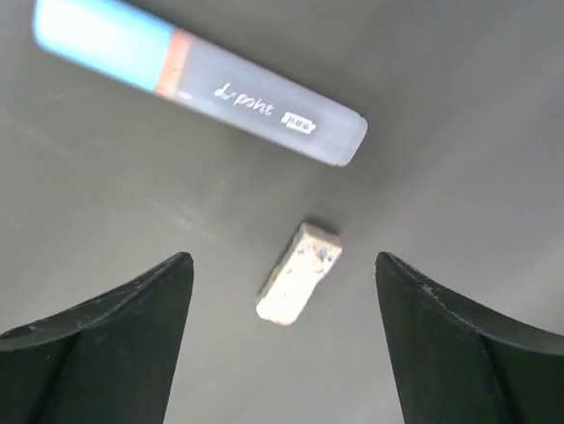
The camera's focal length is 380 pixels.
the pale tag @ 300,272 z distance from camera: 7.2 in.
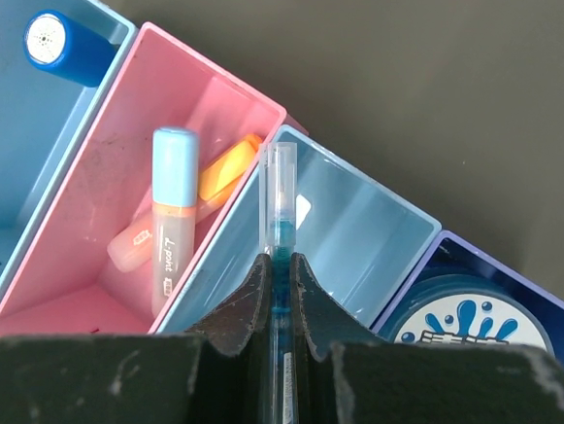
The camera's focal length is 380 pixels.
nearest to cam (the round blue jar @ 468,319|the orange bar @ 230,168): The round blue jar.
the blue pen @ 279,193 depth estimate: 5.4 in.
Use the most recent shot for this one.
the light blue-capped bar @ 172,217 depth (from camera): 8.1 in.
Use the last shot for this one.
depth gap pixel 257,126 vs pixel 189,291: 2.0 in.
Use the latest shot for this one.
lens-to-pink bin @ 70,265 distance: 8.5 in.
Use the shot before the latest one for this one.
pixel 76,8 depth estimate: 4.7 in.
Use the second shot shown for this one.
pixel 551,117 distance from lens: 7.6 in.
